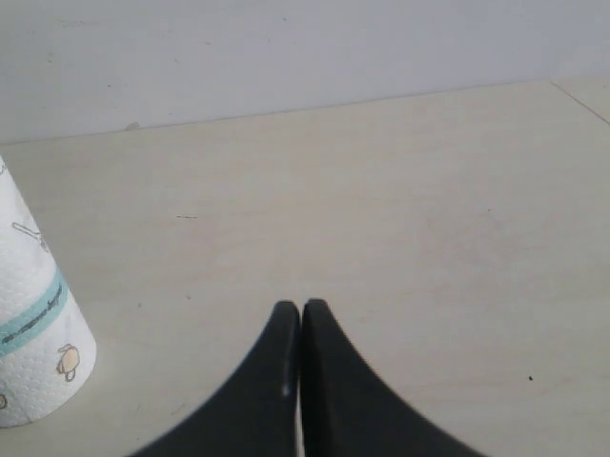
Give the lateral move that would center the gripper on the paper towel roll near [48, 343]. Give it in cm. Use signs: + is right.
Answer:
-15.7
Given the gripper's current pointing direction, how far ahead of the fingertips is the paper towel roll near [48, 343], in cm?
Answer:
14.7
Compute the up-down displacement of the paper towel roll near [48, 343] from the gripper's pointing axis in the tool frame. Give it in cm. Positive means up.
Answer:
-10.9
